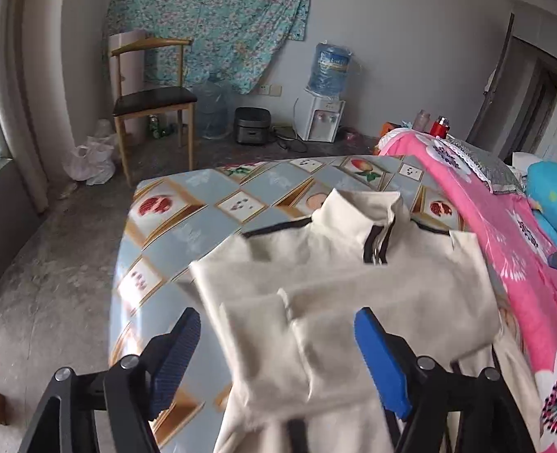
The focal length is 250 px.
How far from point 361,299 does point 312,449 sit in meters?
0.19

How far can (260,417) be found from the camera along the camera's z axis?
0.18 m

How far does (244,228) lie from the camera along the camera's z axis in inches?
15.08

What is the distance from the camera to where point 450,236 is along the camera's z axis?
433mm

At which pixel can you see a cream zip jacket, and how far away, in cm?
[348, 301], 29.9 cm

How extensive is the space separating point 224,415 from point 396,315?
0.784 feet

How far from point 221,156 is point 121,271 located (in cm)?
128.4

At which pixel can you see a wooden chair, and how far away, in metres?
[151, 104], 0.965 metres

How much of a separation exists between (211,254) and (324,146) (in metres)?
1.71

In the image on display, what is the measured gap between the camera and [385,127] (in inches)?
47.20

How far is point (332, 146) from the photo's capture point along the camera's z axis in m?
1.87

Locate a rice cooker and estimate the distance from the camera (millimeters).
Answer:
(252,124), 1507 millimeters

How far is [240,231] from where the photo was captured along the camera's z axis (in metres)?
0.38

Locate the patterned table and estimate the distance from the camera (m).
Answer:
[176,235], 0.351 m

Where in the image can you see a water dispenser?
[328,96]

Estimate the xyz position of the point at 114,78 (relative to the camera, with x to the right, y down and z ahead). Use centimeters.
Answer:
(-97.4, -92.3, 109.3)

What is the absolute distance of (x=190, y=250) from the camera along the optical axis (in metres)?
0.34

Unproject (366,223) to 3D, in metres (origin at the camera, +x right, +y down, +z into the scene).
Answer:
(0.130, -0.007, 0.358)

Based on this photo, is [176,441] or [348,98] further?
[348,98]

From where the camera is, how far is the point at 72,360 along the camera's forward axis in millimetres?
522

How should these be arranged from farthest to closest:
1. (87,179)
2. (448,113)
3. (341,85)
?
(448,113) > (341,85) > (87,179)

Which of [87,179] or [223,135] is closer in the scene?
[87,179]
